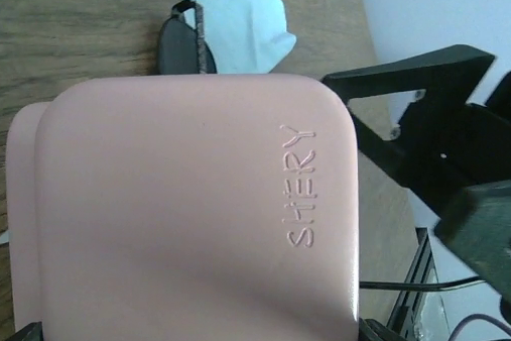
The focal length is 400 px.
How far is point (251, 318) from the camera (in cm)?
7.6
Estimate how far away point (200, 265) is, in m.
0.08
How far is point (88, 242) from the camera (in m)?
0.07
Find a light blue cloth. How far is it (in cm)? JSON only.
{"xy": [249, 39], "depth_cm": 29.6}
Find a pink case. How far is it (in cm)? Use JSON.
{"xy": [183, 206], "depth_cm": 7.6}
